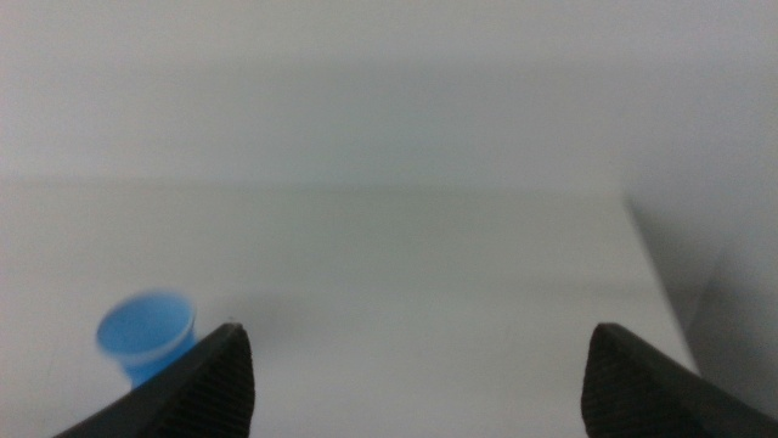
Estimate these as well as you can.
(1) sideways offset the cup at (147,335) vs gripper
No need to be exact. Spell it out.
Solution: Left nineteen centimetres.
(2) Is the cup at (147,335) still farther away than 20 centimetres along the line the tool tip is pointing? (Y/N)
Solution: Y.
